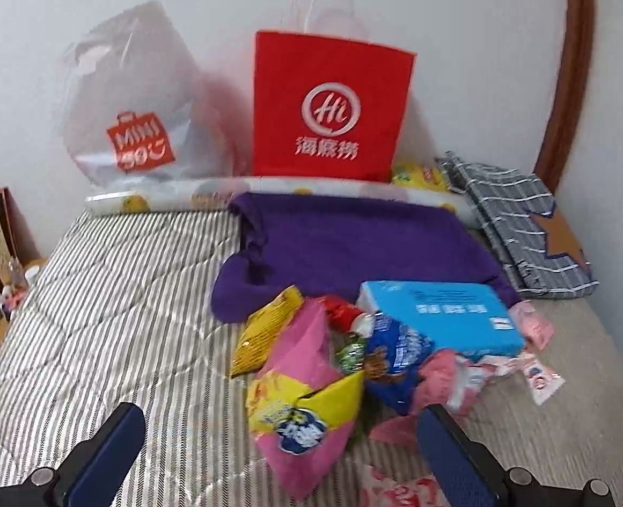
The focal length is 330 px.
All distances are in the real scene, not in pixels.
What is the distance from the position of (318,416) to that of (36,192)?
2.461 feet

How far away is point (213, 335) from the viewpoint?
29.4 centimetres

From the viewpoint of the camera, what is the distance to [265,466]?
19.9cm

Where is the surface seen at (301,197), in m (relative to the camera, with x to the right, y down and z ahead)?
(-0.014, -0.080, 0.472)

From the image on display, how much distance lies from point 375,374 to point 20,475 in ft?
0.981

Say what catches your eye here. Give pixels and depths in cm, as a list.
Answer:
- red paper bag (330,106): 46.5 cm
- pink-and-yellow bag (303,412): 17.8 cm
- blue bag (394,364): 21.7 cm
- white plastic bag (131,111): 37.9 cm
- purple towel (357,246): 44.3 cm
- yellow bag (265,332): 25.0 cm

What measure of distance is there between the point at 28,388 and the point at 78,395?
0.062 m

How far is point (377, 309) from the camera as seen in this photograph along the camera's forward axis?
0.269m

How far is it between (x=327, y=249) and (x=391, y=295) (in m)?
0.158

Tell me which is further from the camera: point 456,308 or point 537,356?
point 537,356

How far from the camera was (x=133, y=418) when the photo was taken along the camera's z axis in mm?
85

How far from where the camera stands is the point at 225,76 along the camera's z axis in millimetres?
512

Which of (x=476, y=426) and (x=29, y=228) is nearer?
(x=476, y=426)

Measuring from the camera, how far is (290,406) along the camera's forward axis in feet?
0.577

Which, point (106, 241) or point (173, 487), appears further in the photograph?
point (106, 241)

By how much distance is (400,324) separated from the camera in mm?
235

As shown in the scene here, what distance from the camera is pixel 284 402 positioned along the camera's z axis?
0.586ft

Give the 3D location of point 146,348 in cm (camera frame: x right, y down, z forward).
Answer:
(-15.3, 8.4, 26.9)
